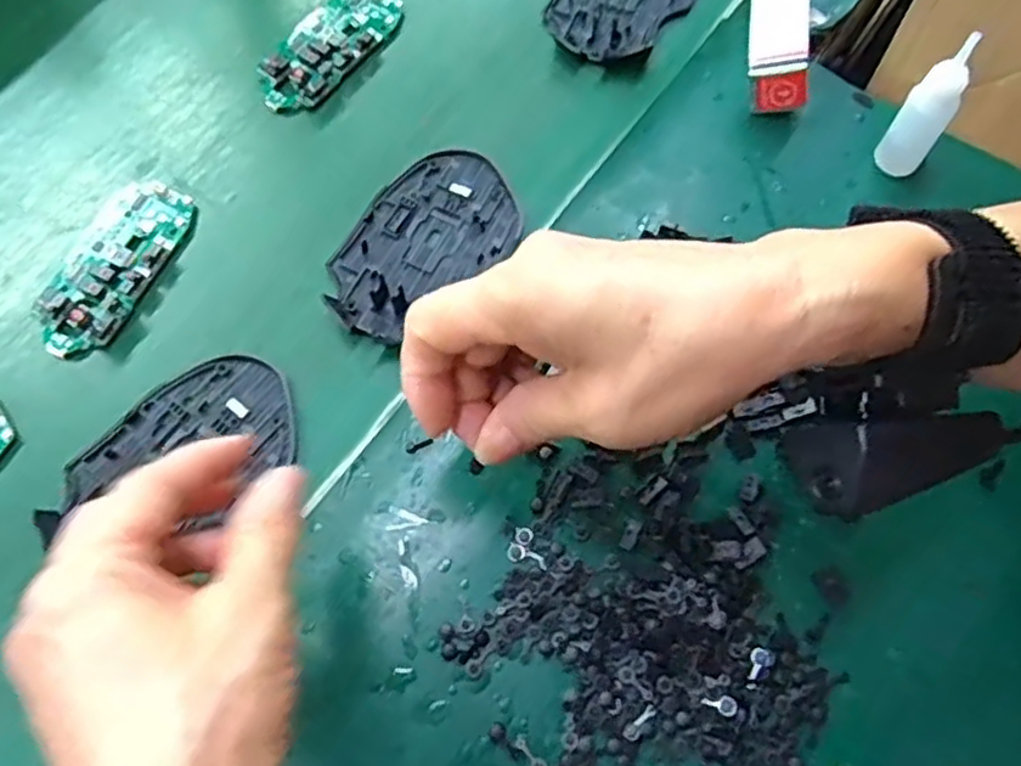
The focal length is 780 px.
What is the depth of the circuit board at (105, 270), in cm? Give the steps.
Edge pixels: (173, 187), (49, 355)
Real span ≈ 10.2 cm
Span in pixels = √((173 - 49)² + (355 - 187)²) = 209 px
Distance from the camera = focal length · real span / span in pixels = 780 · 10.2 / 209 = 38.1 cm
